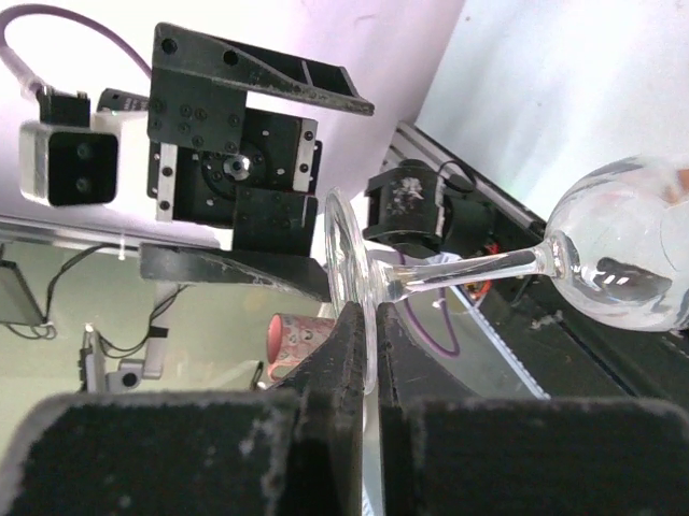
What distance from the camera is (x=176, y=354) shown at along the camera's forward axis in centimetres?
83.3

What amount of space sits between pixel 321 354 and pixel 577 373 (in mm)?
354

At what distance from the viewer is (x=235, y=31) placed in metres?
0.63

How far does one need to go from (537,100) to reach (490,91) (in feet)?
0.29

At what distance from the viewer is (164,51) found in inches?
9.32

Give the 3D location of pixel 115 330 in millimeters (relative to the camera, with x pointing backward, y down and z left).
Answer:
(-811, 124, 388)

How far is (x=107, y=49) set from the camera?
605 millimetres

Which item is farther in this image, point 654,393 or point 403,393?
point 654,393

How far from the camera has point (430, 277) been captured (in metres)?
0.16

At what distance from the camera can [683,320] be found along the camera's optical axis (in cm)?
15.3

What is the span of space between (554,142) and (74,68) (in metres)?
0.59

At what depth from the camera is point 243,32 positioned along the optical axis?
636 millimetres

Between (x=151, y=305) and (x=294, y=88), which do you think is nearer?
(x=294, y=88)

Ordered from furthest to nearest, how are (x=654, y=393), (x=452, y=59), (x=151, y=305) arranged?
1. (x=151, y=305)
2. (x=452, y=59)
3. (x=654, y=393)

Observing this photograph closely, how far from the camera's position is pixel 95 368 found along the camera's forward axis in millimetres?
660

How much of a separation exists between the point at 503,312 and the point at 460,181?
0.18 meters

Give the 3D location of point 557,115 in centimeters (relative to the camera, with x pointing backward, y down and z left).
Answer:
(-45.2, -14.4, -21.4)

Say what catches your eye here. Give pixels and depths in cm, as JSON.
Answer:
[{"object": "bowl", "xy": [666, 242], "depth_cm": 14.5}]
